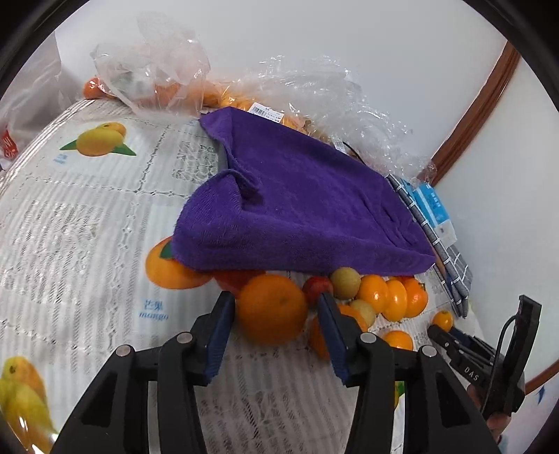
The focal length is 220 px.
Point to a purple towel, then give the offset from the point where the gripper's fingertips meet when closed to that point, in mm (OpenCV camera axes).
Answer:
[300,210], offset (26, -67, 85)

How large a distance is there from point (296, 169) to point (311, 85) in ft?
0.806

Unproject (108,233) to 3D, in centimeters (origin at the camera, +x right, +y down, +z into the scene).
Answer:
(-11.0, -0.6, 10.9)

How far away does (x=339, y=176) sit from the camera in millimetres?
330

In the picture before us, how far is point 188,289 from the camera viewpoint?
11.8cm

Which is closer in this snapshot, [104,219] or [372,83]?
[104,219]

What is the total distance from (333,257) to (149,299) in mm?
134

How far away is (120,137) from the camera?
161mm

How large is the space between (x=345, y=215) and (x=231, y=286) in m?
0.182

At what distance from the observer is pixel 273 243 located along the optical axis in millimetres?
138

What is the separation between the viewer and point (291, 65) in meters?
0.318

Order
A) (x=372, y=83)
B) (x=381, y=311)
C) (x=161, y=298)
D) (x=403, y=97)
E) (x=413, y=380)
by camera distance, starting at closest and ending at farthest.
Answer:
(x=413, y=380), (x=161, y=298), (x=381, y=311), (x=372, y=83), (x=403, y=97)

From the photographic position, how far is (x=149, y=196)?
14.3 cm

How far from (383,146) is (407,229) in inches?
10.81

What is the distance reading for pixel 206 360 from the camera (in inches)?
2.59

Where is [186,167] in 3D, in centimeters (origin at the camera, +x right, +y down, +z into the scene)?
(-8.5, -7.1, 18.2)

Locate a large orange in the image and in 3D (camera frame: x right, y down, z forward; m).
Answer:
(273, 309), at (-0.001, 0.033, 0.103)

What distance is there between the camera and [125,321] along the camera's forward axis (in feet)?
0.287

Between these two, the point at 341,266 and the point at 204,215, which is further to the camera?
the point at 341,266
